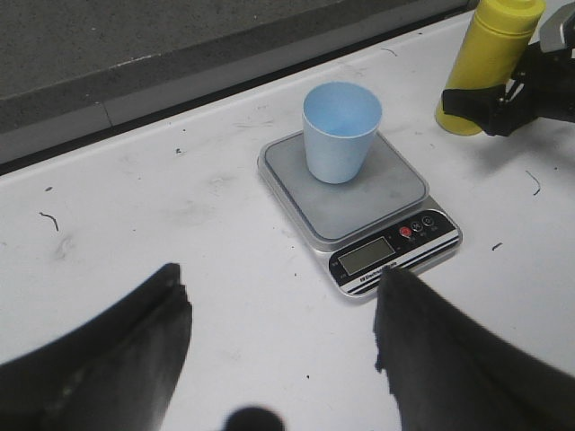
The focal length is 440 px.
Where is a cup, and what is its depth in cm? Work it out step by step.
Pixel: (342, 111)
Edges: (342, 82), (342, 182)
Span in the image = 182 − 82 = 100 px
True span ≈ 9.9 cm
Depth = focal length × true span / span in the image = 440 × 9.9 / 100 = 43.6 cm
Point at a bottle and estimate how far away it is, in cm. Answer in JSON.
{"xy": [501, 26], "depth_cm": 44.1}
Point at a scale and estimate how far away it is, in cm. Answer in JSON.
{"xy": [364, 224], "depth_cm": 43.2}
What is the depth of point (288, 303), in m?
0.417
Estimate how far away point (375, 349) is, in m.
0.392
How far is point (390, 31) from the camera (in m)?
0.687
